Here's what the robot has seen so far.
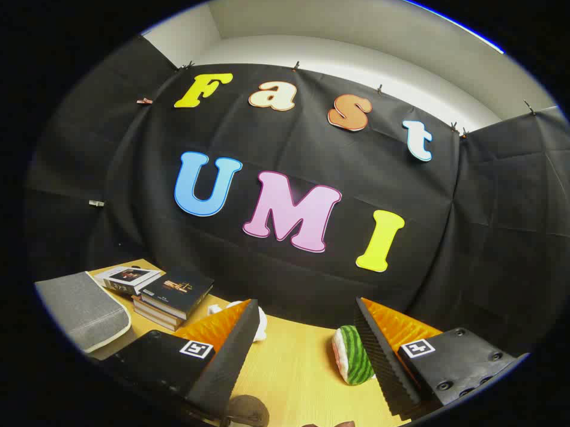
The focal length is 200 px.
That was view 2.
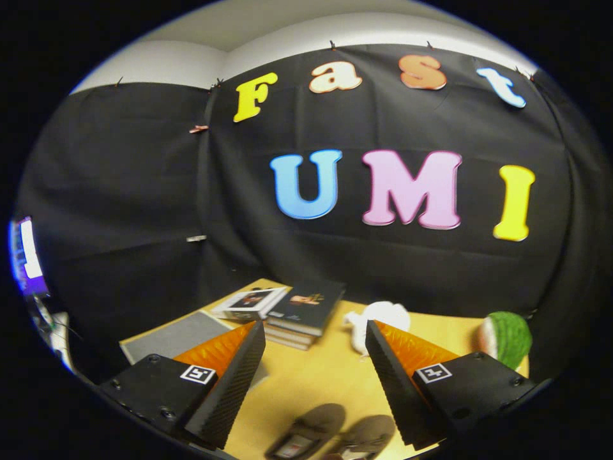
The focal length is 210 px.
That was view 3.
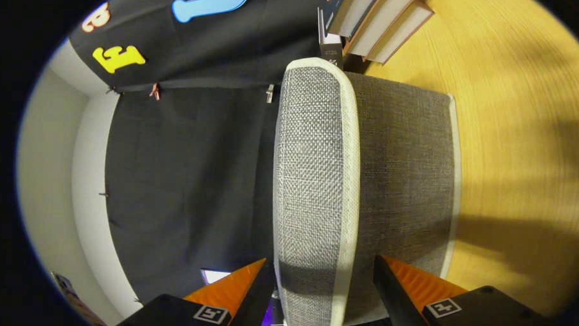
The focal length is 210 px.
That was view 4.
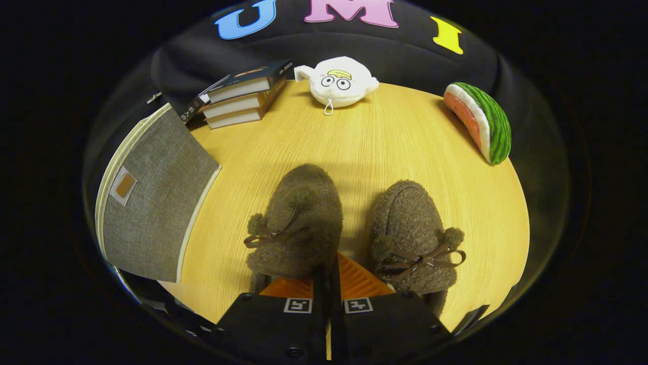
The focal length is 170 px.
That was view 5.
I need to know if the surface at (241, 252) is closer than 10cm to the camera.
no
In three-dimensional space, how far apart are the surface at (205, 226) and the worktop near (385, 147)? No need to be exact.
around 33cm
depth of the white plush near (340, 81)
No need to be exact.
around 27cm
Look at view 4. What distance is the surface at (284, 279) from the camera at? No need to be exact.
around 12cm
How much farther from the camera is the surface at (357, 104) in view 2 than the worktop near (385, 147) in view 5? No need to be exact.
55cm
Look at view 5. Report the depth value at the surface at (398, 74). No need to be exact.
around 48cm
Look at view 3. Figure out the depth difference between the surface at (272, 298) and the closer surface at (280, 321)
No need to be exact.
around 12cm
